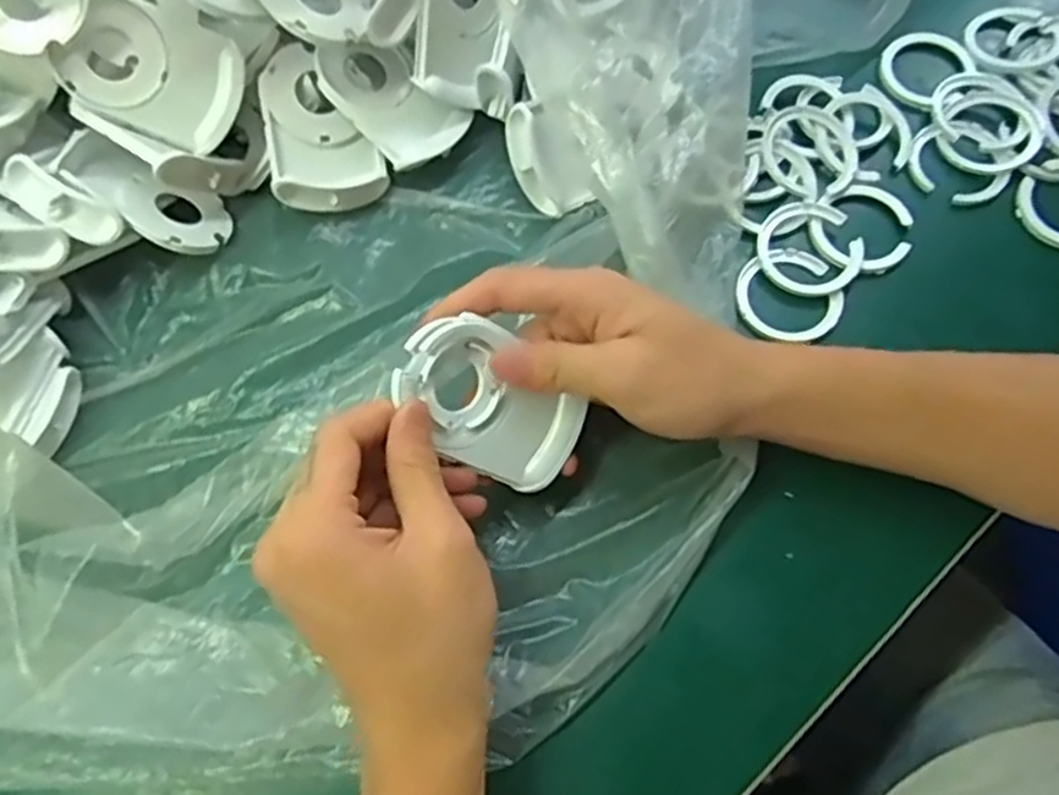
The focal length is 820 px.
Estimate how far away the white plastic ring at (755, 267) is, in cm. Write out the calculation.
Edge pixels: (735, 294), (844, 294)
Real span ≈ 5.4 cm
Apparent span = 844 - 735 = 109 px
Depth = focal length × real span / apparent span = 820 × 5.4 / 109 = 40.6 cm
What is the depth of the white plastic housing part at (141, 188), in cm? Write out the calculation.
Edge pixels: (60, 153), (228, 240)
Real span ≈ 9.5 cm
Apparent span = √((228 - 60)² + (240 - 153)²) = 189 px
Depth = focal length × real span / apparent span = 820 × 9.5 / 189 = 41.2 cm
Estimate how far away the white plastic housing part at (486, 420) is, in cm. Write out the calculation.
Edge pixels: (410, 336), (561, 471)
Real span ≈ 8.3 cm
Apparent span = √((561 - 410)² + (471 - 336)²) = 203 px
Depth = focal length × real span / apparent span = 820 × 8.3 / 203 = 33.5 cm
